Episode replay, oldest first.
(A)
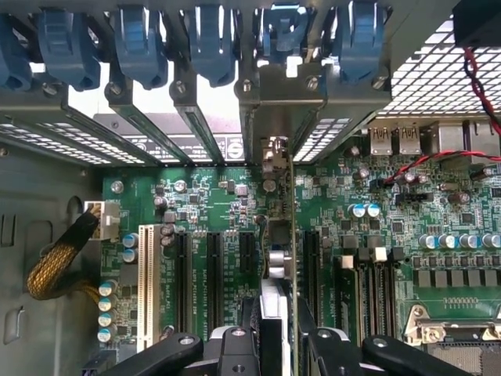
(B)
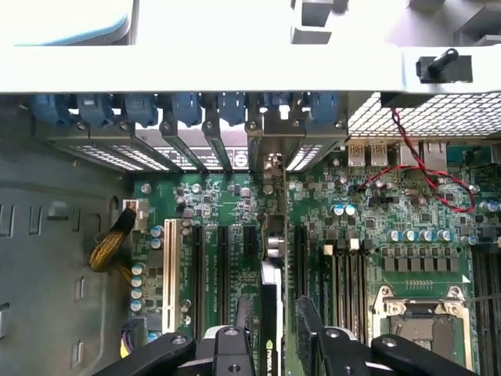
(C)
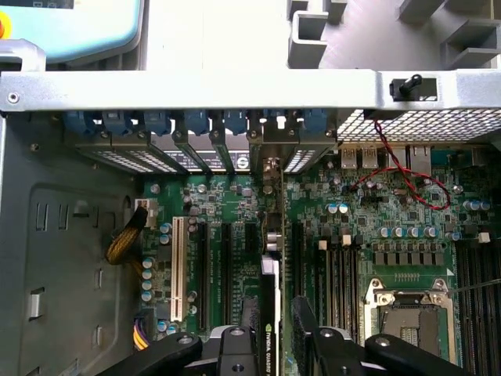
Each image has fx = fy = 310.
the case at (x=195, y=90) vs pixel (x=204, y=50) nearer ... the case at (x=195, y=90)
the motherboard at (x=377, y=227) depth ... 27.2 centimetres
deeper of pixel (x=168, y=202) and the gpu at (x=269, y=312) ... pixel (x=168, y=202)
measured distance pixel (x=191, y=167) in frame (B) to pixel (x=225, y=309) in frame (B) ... 11.8 centimetres
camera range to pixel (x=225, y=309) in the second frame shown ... 24.4 centimetres
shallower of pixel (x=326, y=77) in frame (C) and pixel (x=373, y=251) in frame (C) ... pixel (x=326, y=77) in frame (C)
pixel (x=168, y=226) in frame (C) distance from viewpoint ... 26.7 centimetres
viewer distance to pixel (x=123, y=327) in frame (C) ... 24.7 centimetres
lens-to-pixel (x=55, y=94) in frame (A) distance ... 9.5 centimetres
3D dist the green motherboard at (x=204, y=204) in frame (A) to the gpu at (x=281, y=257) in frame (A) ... 8.1 centimetres
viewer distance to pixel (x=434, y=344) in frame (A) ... 19.1 centimetres
